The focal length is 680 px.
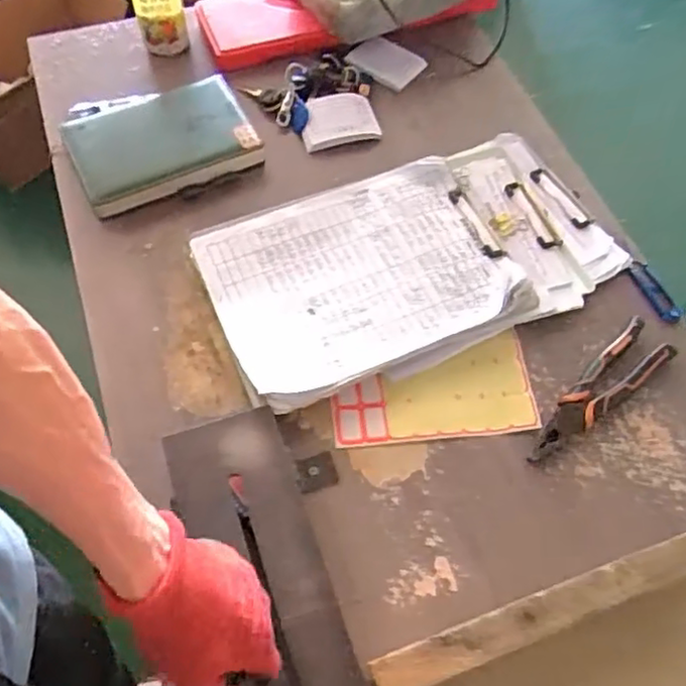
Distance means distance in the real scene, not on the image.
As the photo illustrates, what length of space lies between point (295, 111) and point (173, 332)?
0.316 m

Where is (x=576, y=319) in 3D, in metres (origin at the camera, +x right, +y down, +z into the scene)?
(0.237, -0.024, 0.685)

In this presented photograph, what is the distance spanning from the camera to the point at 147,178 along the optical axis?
2.495 feet

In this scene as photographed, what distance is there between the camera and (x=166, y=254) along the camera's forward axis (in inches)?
28.67

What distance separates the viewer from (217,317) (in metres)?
0.672

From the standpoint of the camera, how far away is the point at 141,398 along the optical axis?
0.654 meters

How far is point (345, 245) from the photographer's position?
707 mm

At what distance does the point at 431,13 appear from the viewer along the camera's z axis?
890mm

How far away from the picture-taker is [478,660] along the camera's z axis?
49.5cm

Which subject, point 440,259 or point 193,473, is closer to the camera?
point 193,473

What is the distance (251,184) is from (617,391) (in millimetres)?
455

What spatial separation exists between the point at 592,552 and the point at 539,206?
1.212 ft

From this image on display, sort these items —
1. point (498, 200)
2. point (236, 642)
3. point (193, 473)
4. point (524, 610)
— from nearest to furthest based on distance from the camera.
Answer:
point (236, 642) → point (524, 610) → point (193, 473) → point (498, 200)

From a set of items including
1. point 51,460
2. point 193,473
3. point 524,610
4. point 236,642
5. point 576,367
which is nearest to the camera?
point 51,460

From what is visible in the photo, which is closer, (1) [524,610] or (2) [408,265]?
(1) [524,610]

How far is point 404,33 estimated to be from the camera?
84.4 cm

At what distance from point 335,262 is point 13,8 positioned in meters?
1.159

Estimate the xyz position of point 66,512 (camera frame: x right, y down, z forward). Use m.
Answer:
(-0.155, 0.095, 0.378)

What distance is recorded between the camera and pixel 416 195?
722 millimetres

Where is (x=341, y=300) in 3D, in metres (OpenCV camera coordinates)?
(-0.002, -0.043, 0.672)

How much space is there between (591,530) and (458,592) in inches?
5.20

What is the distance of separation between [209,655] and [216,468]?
17.2 centimetres

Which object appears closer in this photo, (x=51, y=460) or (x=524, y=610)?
(x=51, y=460)
